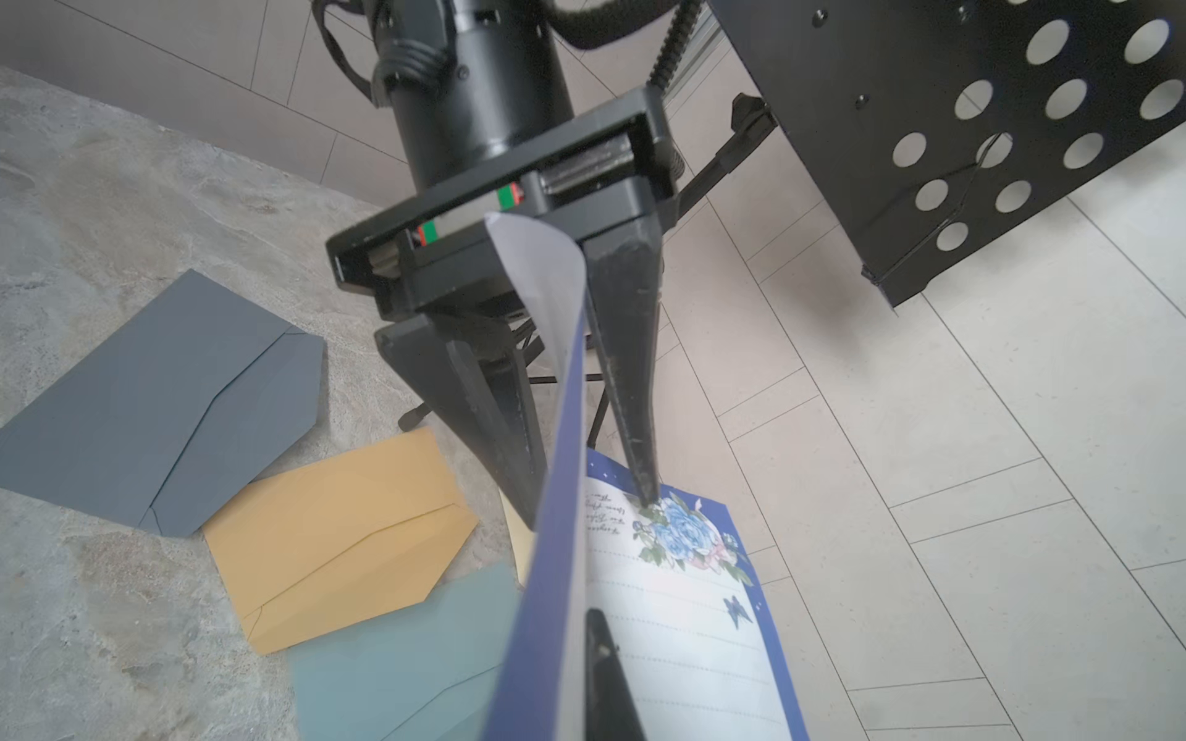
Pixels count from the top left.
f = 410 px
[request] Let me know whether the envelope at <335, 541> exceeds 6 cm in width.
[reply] Yep.
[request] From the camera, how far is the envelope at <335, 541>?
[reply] 381 mm from the camera.
